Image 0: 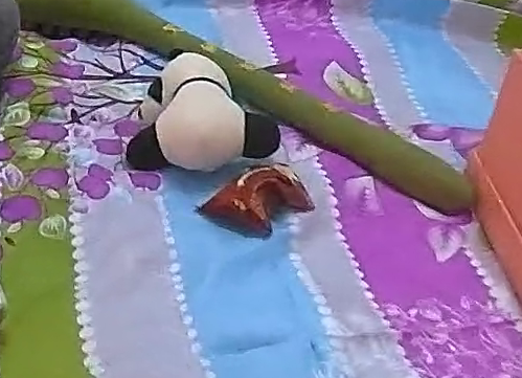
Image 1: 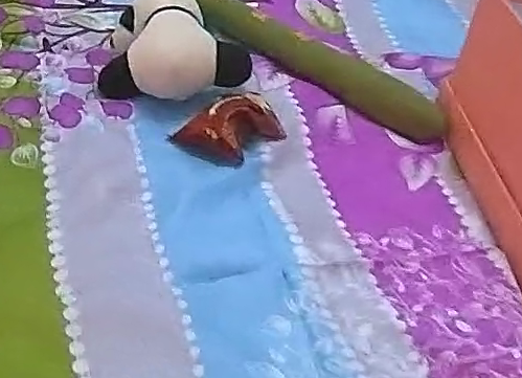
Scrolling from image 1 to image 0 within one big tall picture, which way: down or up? up
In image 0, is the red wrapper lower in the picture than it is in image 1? yes
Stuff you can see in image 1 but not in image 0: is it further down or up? down
